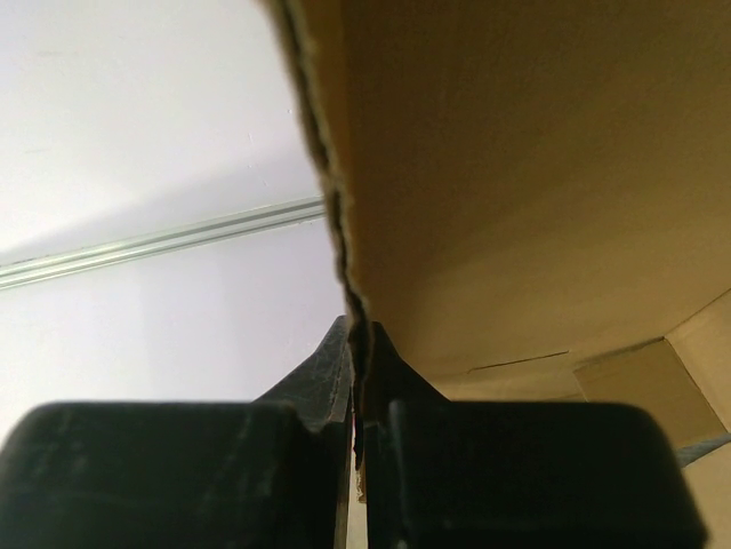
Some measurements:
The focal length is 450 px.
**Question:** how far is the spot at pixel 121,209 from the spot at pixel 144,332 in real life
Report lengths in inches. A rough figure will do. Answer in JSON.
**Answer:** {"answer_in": 8}

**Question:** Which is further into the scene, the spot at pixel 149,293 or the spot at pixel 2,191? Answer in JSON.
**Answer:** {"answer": "spot at pixel 149,293"}

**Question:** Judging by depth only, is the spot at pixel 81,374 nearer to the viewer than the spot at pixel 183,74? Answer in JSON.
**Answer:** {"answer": false}

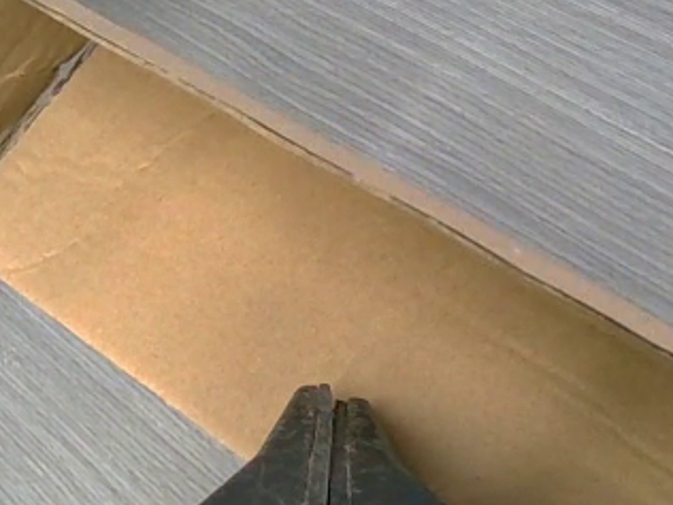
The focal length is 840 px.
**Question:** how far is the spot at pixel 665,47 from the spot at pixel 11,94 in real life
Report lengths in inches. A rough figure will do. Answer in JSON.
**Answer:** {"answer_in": 11}

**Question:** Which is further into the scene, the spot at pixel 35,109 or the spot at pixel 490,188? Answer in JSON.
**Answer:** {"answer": "spot at pixel 490,188"}

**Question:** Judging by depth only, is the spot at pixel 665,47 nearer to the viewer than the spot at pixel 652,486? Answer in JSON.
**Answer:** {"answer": false}

